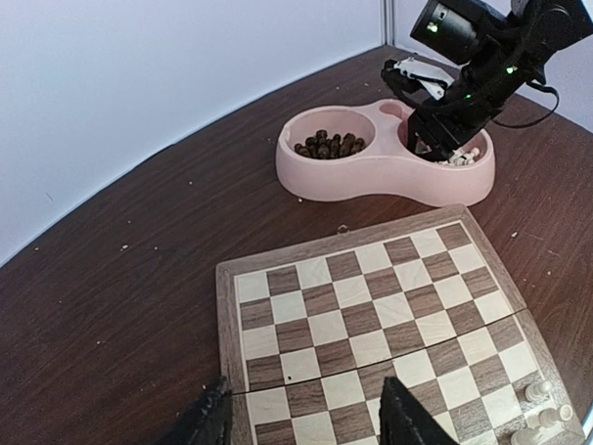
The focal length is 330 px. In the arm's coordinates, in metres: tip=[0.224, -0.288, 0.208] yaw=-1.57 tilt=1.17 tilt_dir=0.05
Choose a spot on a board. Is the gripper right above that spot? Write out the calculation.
Board: at (413, 300)
Where the gripper would land: (332, 439)
Error right in the image ~ 0.078 m
Error up in the image ~ 0.118 m
Image right, in the arm's axes = (cos(yaw), sin(yaw)) = (cos(-1.57), sin(-1.57)) = (0.001, -1.000)
Image up, in the arm's axes = (-sin(yaw), cos(yaw)) = (1.000, 0.001)
Move = error right * image right + error up * image up = 0.078 * (0.001, -1.000) + 0.118 * (1.000, 0.001) = (0.118, -0.078) m
New position = tip + move = (0.224, -0.288) + (0.118, -0.078) = (0.342, -0.366) m
Length of the move = sqrt(0.118**2 + (-0.078)**2) = 0.141 m
Lined up (within 0.02 m)? 0.141 >= 0.02, so no
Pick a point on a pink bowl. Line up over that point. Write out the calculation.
Pink bowl: at (385, 168)
Where the gripper would land: (332, 439)
Error right in the image ~ 0.078 m
Error up in the image ~ 0.288 m
Image right, in the arm's axes = (cos(yaw), sin(yaw)) = (cos(-1.57), sin(-1.57)) = (0.001, -1.000)
Image up, in the arm's axes = (-sin(yaw), cos(yaw)) = (1.000, 0.001)
Move = error right * image right + error up * image up = 0.078 * (0.001, -1.000) + 0.288 * (1.000, 0.001) = (0.288, -0.078) m
New position = tip + move = (0.224, -0.288) + (0.288, -0.078) = (0.512, -0.366) m
Length of the move = sqrt(0.288**2 + (-0.078)**2) = 0.298 m
Lined up before the move (within 0.02 m)? 0.298 >= 0.02, so no
